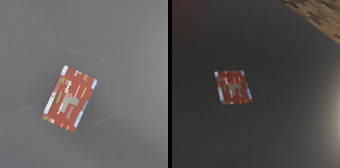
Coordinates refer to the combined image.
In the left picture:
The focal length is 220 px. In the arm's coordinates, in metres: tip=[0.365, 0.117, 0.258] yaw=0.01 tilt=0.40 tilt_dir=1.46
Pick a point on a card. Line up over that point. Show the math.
Card: at (69, 98)
Going straight down, the gripper lands at: (73, 98)
Offset right in the image: about -0.007 m
Offset up in the image: about -0.001 m
Image right, in the arm's axes = (cos(yaw), sin(yaw)) = (cos(0.01), sin(0.01)) = (1.000, 0.010)
Image up, in the arm's axes = (-sin(yaw), cos(yaw)) = (-0.010, 1.000)
Move = offset right * image right + offset up * image up = -0.007 * (1.000, 0.010) + (-0.001) * (-0.010, 1.000) = (-0.007, -0.001) m
Goal = tip + move = (0.365, 0.117) + (-0.007, -0.001) = (0.358, 0.116) m
Distance to move = sqrt((-0.007)^2 + (-0.001)^2) = 0.007 m
Lined up already (within 0.02 m)? 0.007 < 0.02, so yes
